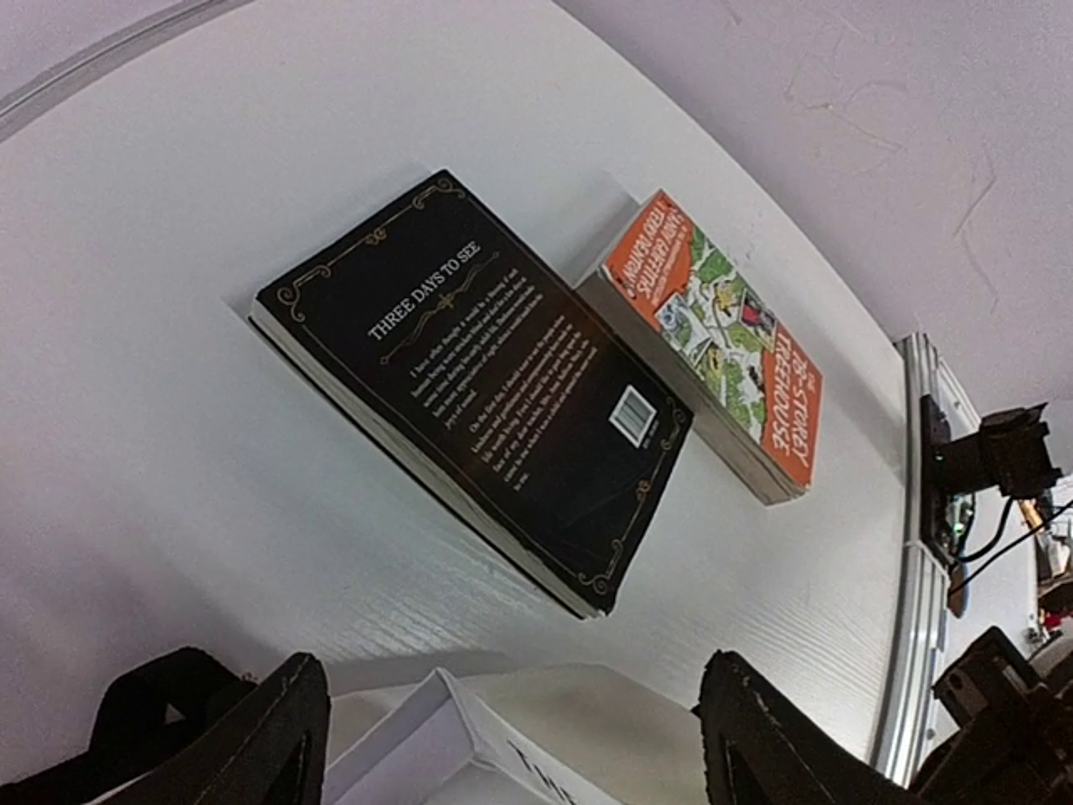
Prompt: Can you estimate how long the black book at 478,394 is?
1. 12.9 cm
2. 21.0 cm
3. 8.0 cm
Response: 2.

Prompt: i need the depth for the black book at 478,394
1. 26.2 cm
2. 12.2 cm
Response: 1.

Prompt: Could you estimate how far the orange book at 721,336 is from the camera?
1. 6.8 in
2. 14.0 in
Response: 2.

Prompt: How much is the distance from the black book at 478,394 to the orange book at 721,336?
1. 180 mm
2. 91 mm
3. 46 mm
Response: 1.

